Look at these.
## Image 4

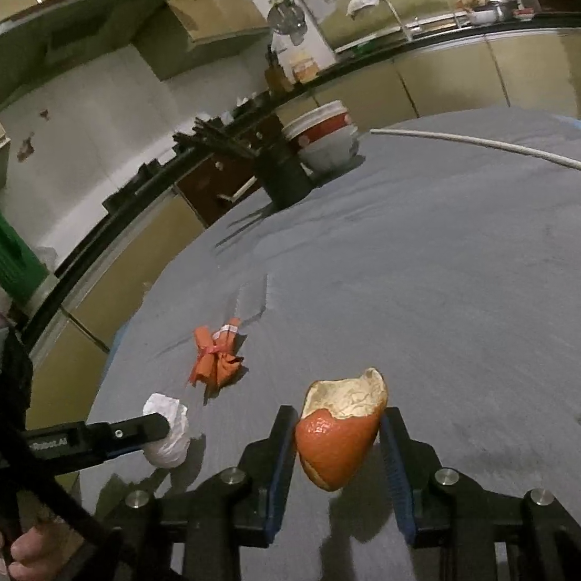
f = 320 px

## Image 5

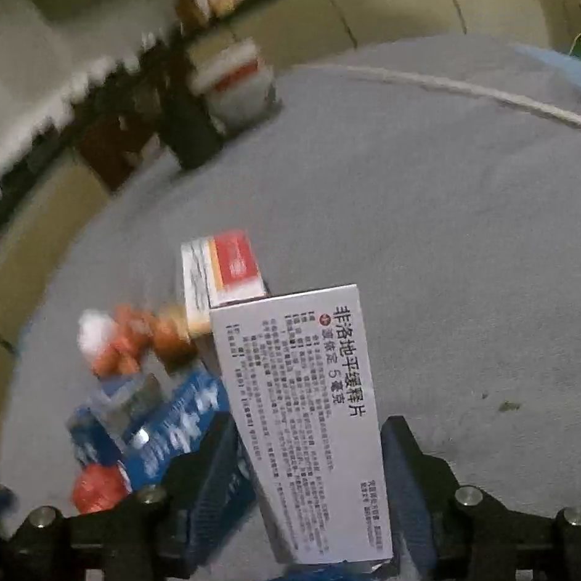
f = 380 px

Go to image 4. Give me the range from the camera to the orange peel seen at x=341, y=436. Approx. 10.7 centimeters.
